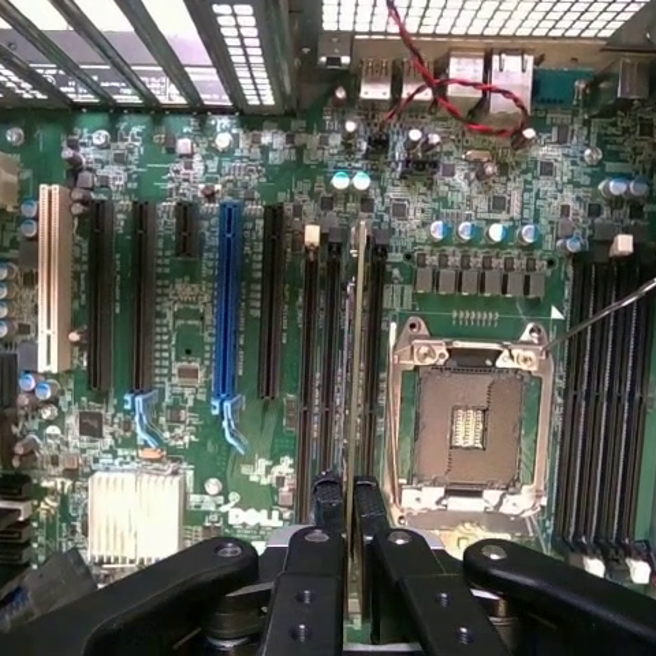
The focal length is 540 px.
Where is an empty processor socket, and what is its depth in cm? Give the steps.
Location: (472, 424)
Edge pixels: (464, 489), (472, 371)
Span in the image = sqrt((472 - 464)^2 + (489 - 371)^2) = 118 px
Physical span: about 5.7 cm
Depth = focal length * physical span / span in the image = 540 * 5.7 / 118 = 26.1 cm
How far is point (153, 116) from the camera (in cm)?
25.2
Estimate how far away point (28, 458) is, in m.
0.265
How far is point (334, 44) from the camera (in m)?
0.217
